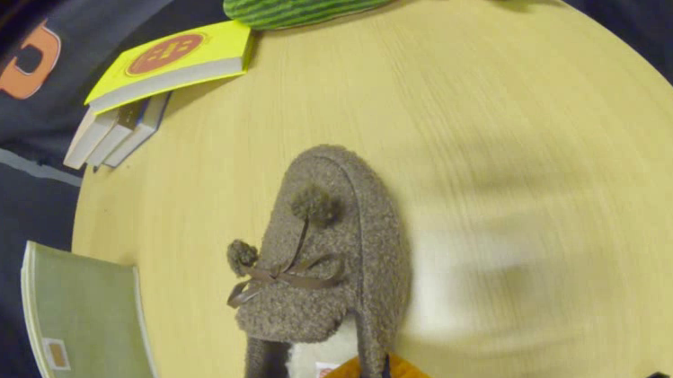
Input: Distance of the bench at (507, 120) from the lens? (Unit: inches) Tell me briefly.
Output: Seen from the camera, the bench at (507, 120) lies at a depth of 7.7 inches.
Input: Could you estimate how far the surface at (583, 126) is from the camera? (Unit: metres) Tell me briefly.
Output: The distance from the camera to the surface at (583, 126) is 0.165 metres.
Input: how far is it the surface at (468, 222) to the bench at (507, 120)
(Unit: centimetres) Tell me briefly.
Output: The real-world distance between the surface at (468, 222) and the bench at (507, 120) is approximately 9.9 centimetres.
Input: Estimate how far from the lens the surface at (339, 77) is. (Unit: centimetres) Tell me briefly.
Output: From where the picture was taken, the surface at (339, 77) is about 29.4 centimetres away.
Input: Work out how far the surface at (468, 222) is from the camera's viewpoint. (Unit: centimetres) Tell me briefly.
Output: The camera sees the surface at (468, 222) at a depth of 18.3 centimetres.
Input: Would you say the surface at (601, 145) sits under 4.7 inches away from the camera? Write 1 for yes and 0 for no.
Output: 0
